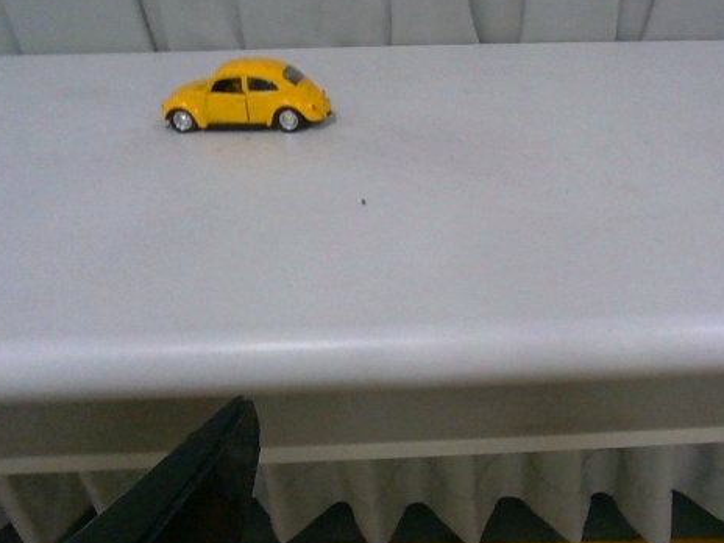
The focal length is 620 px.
### Can you see if the yellow toy car is left of the fingertips?
Yes.

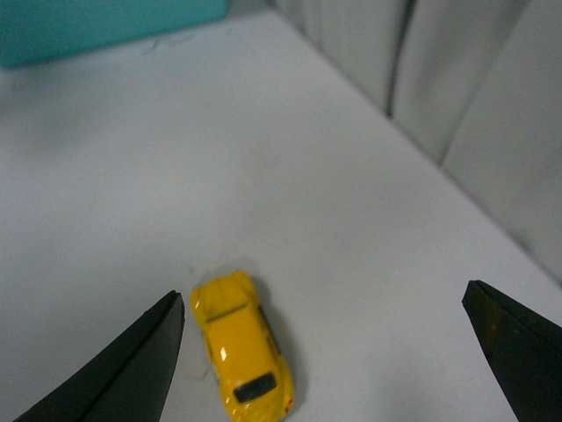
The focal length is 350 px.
### Can you see if the yellow toy car is left of the fingertips?
Yes.

